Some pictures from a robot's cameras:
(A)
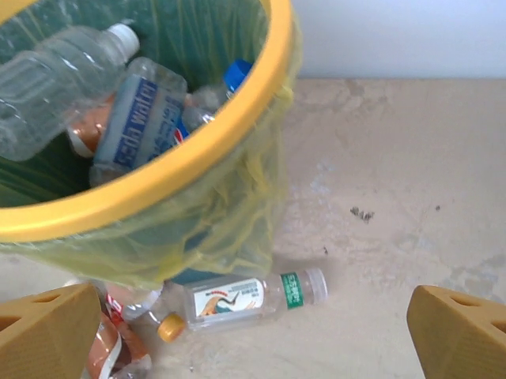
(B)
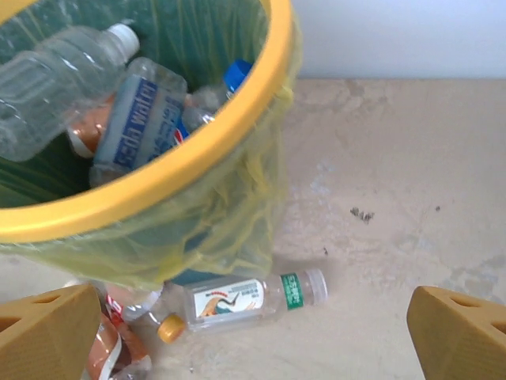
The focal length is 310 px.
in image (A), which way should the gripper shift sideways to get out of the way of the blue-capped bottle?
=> right
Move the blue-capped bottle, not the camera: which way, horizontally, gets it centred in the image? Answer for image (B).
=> right
